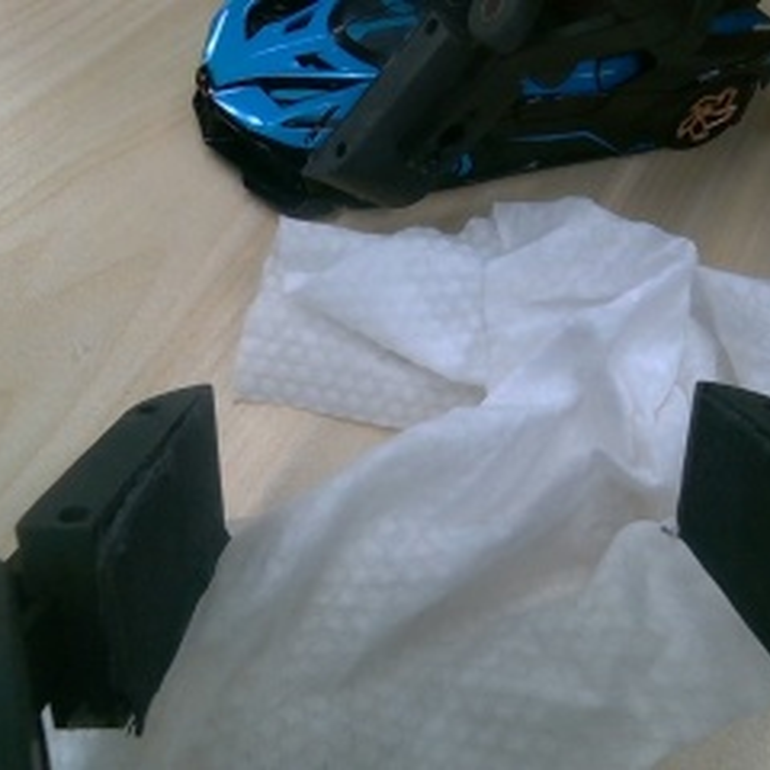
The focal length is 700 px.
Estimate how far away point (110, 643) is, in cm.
6.1
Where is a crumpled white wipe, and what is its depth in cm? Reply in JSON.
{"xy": [508, 386], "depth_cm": 11.6}
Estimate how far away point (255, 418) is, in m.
0.13
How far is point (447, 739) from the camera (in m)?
0.09
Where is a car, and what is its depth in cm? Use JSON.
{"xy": [287, 43], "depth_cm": 15.7}
